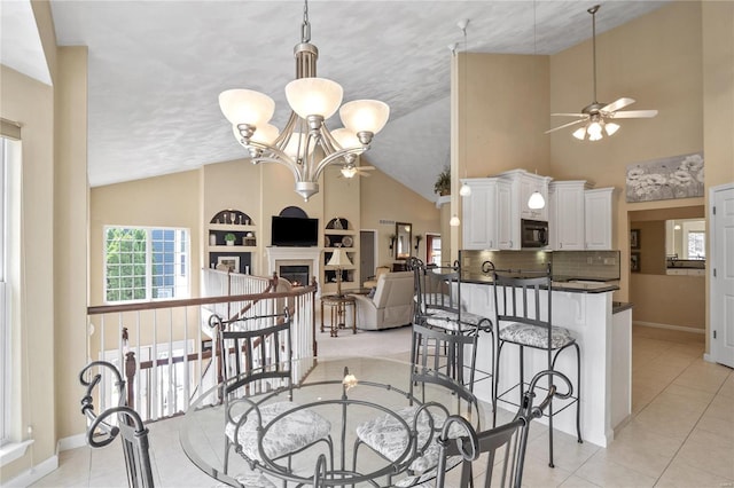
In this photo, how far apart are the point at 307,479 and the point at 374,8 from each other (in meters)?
3.40

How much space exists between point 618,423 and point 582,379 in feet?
1.68

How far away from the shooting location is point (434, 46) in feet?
14.9

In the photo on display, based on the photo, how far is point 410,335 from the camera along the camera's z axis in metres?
6.03

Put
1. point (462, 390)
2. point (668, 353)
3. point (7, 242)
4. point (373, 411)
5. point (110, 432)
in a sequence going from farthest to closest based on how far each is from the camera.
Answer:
1. point (668, 353)
2. point (373, 411)
3. point (7, 242)
4. point (462, 390)
5. point (110, 432)

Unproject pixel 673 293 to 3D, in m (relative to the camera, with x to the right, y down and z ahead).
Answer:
(5.06, 0.82, 5.96)

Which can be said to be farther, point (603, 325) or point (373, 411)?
point (373, 411)

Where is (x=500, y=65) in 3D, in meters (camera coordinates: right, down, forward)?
(2.07, -2.77, 5.61)

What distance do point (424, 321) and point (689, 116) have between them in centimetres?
511

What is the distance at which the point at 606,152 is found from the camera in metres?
5.86

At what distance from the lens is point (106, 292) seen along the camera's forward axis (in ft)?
23.6

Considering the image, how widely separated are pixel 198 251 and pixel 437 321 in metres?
6.62

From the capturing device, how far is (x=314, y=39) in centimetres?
333

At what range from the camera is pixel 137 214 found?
24.4ft

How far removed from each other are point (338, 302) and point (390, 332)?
103cm

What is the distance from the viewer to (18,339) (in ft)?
7.01

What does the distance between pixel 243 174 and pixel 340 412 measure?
6771 mm

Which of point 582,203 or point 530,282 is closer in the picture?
point 530,282

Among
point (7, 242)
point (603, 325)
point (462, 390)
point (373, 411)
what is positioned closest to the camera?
point (462, 390)

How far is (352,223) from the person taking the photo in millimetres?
9781

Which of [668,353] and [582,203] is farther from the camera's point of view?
[582,203]

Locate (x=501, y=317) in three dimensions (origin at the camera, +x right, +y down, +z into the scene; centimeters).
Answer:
(100, 55, 268)

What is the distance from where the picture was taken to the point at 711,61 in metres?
4.22
